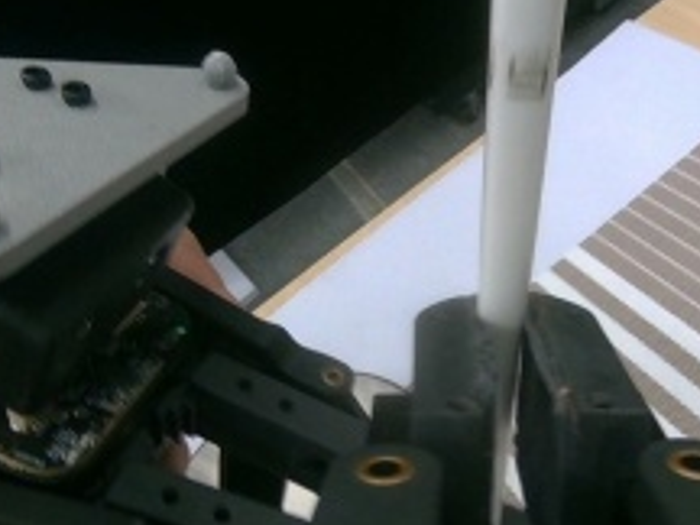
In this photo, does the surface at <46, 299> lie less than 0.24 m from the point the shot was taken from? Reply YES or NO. YES
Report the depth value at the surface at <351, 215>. 1.47 m
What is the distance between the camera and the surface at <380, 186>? 1.48 m
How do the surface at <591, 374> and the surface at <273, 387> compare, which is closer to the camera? the surface at <591, 374>
